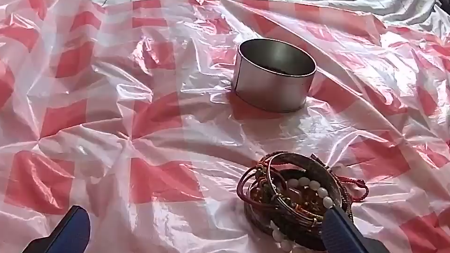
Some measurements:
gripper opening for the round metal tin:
9.0 centimetres
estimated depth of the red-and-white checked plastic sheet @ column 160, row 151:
26.6 centimetres
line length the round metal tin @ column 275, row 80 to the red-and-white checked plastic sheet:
14.2 centimetres
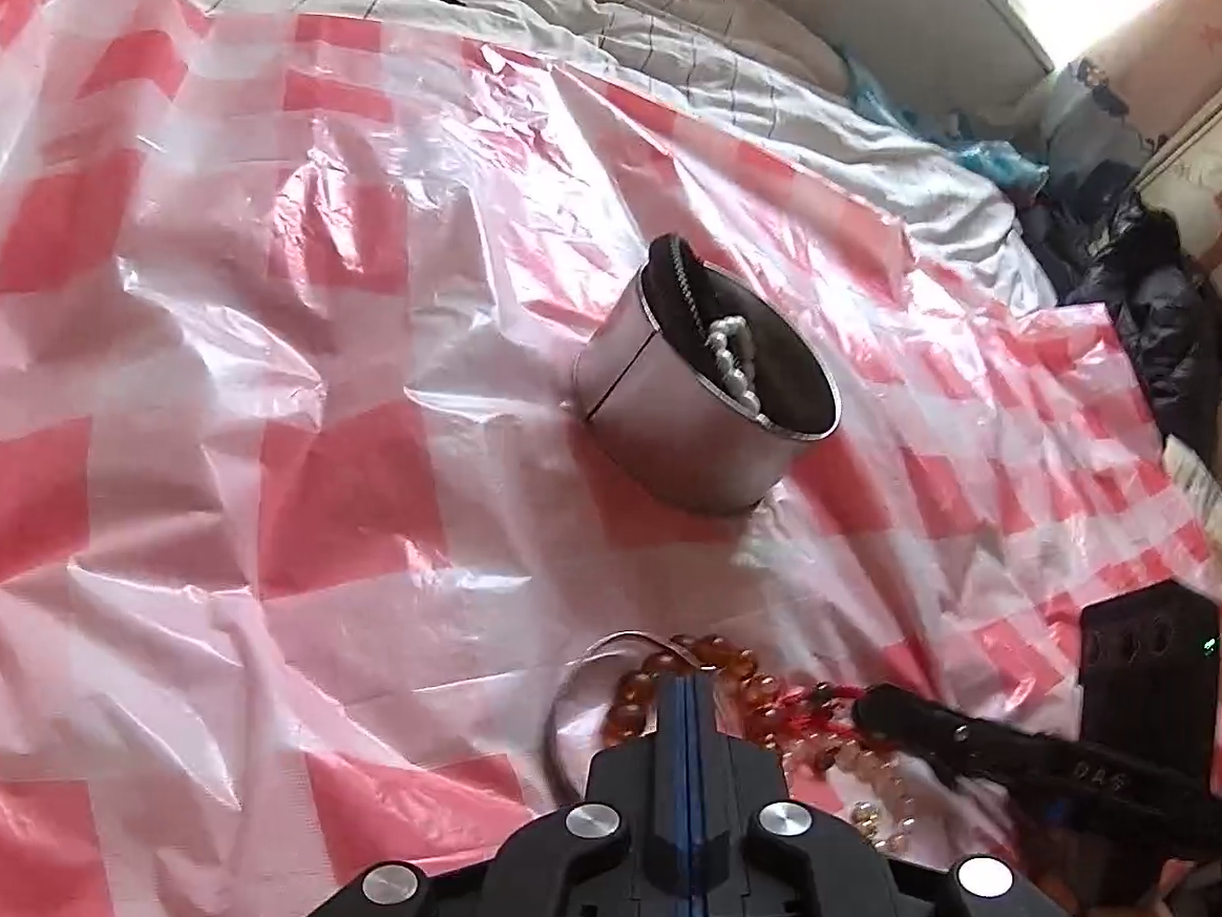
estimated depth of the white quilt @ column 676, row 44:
58.2 centimetres
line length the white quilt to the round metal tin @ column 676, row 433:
62.4 centimetres
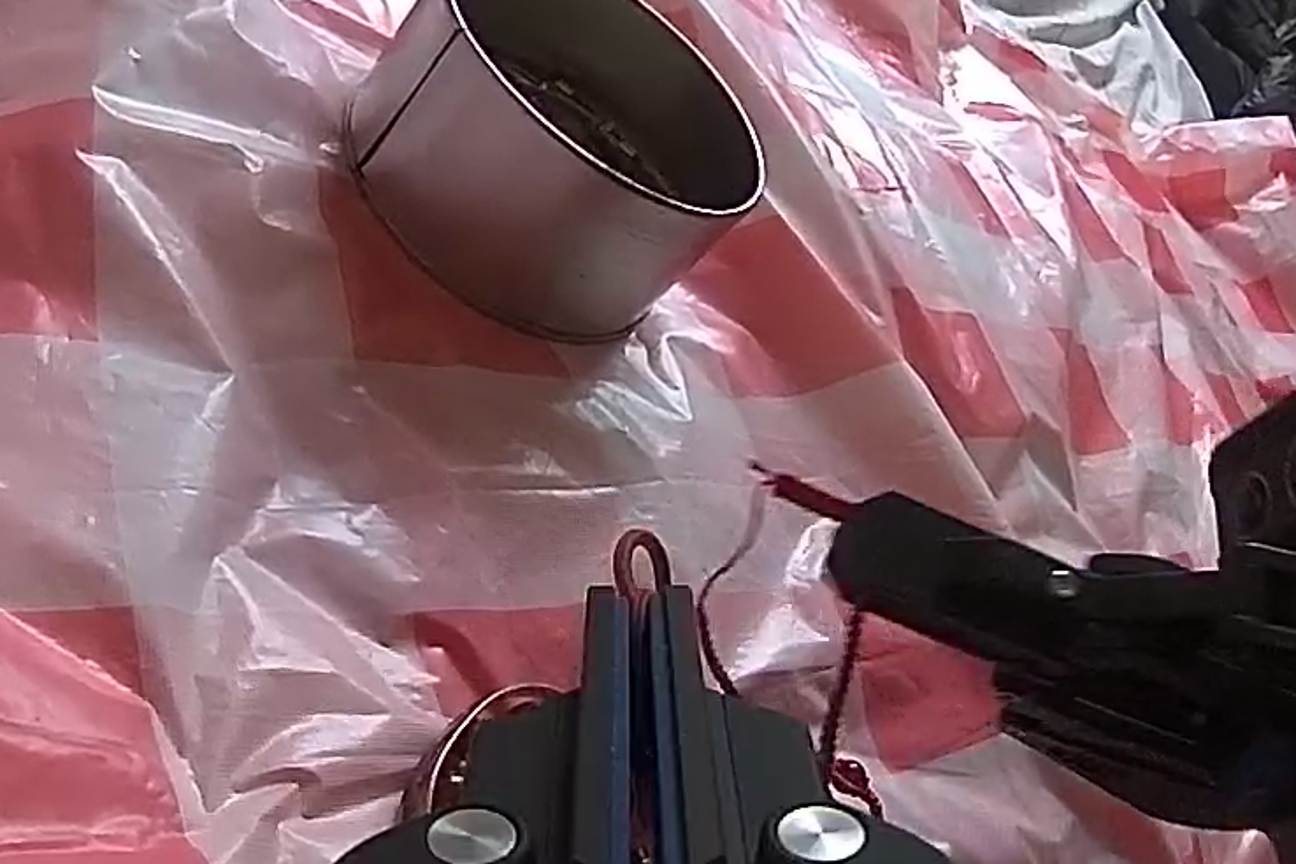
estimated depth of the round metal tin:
22.5 centimetres
